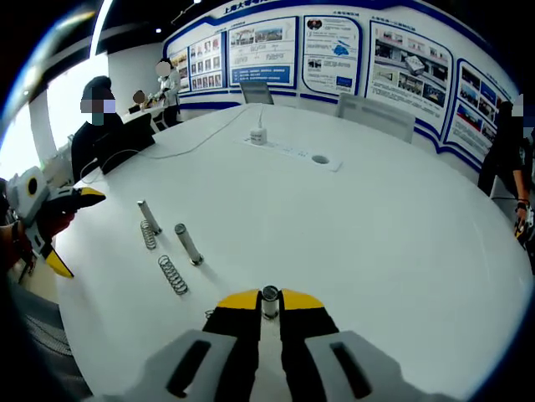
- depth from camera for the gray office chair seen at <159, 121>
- 168.3 centimetres
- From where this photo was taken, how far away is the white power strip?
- 38.1 centimetres
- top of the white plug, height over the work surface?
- 4.3 centimetres
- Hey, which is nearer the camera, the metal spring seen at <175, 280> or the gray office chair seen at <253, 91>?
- The metal spring
